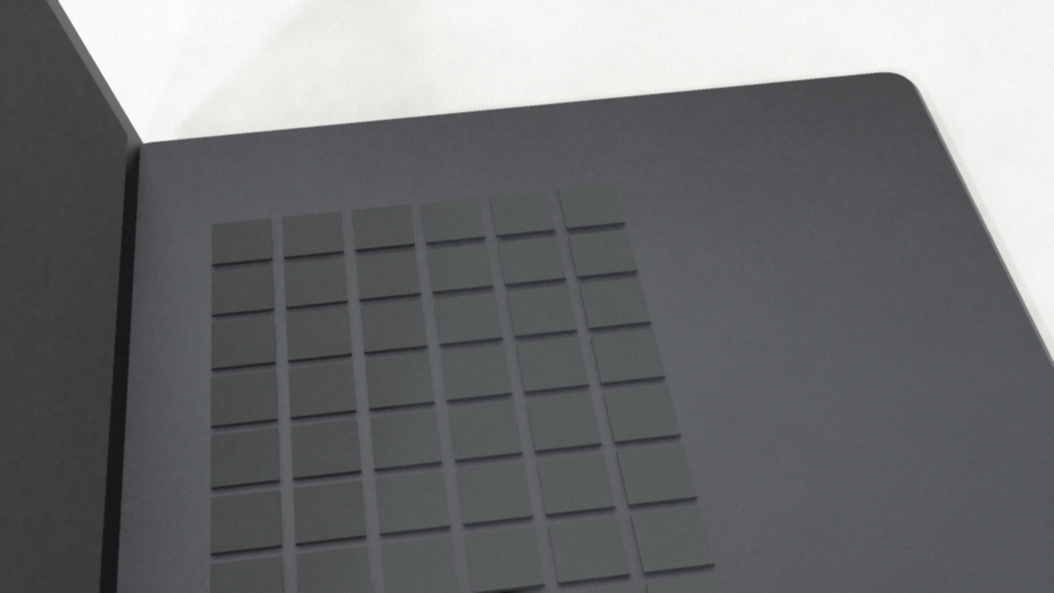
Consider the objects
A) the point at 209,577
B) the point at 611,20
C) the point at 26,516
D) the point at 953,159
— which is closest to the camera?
the point at 26,516

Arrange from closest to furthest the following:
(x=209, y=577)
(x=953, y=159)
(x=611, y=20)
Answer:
1. (x=209, y=577)
2. (x=953, y=159)
3. (x=611, y=20)

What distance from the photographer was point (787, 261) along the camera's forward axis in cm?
43.4

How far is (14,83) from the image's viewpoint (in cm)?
39.0

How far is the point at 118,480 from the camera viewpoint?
15.05 inches

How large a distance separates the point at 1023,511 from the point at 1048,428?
2.7cm

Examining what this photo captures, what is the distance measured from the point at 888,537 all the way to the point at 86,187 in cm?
21.5

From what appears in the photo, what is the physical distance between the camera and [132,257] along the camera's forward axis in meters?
0.438

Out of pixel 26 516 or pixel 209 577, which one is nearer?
pixel 26 516

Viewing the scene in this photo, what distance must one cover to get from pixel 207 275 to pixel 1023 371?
21.0cm

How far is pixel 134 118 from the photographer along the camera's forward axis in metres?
0.501

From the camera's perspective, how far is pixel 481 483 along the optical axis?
0.381 meters

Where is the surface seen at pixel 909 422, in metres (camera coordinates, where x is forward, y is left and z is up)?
(0.394, -0.092, -0.030)

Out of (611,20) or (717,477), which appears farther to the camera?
(611,20)

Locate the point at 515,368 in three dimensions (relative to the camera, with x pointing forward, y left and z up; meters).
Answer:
(0.408, 0.003, -0.018)

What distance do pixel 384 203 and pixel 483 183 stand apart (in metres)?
0.028

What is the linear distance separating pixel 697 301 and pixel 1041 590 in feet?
0.373

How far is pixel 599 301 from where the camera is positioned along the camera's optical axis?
0.423 metres

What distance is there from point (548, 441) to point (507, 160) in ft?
0.346

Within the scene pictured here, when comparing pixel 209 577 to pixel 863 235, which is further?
pixel 863 235

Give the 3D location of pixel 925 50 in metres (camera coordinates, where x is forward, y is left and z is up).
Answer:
(0.519, -0.126, 0.078)

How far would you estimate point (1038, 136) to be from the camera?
48.8cm

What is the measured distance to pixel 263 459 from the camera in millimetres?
388
